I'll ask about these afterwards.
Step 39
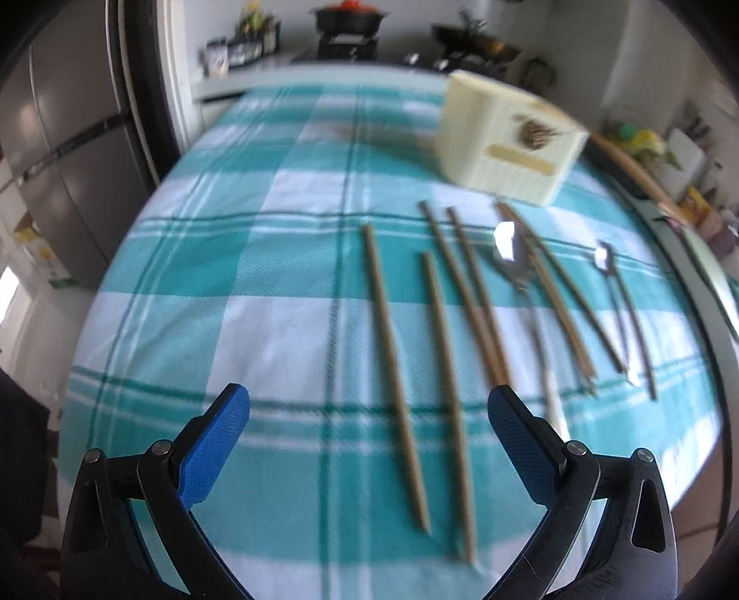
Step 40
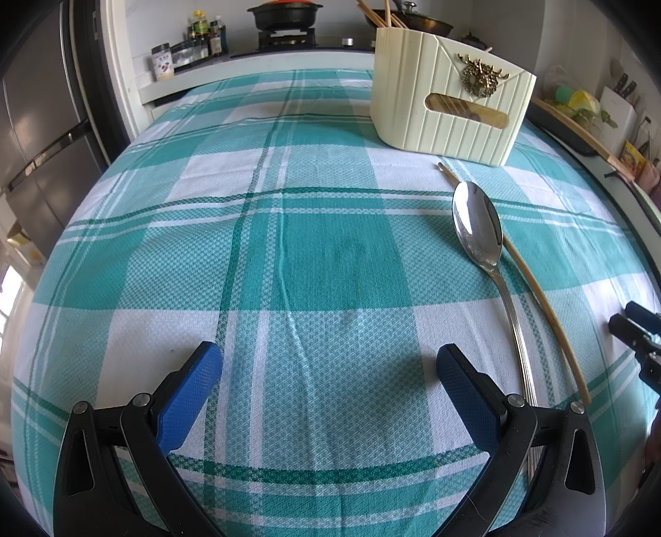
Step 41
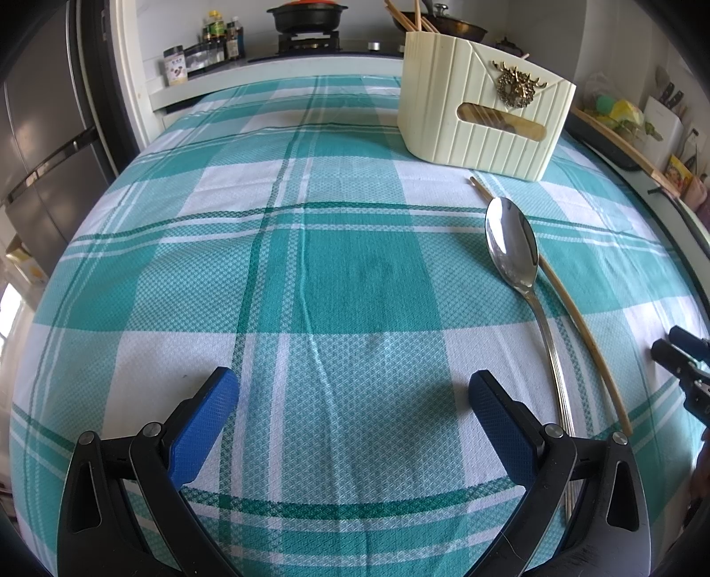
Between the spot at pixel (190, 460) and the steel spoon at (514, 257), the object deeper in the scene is the steel spoon at (514, 257).
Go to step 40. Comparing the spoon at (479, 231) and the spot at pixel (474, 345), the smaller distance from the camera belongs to the spot at pixel (474, 345).
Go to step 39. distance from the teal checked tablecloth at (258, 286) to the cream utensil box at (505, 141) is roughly 29.0 cm
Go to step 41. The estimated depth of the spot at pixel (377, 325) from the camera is 13.0 cm.
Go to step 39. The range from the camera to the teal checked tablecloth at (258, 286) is 20.5 cm.
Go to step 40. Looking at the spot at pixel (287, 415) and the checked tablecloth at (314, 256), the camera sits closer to the spot at pixel (287, 415).
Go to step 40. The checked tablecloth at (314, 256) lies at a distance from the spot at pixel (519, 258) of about 14.2 cm.
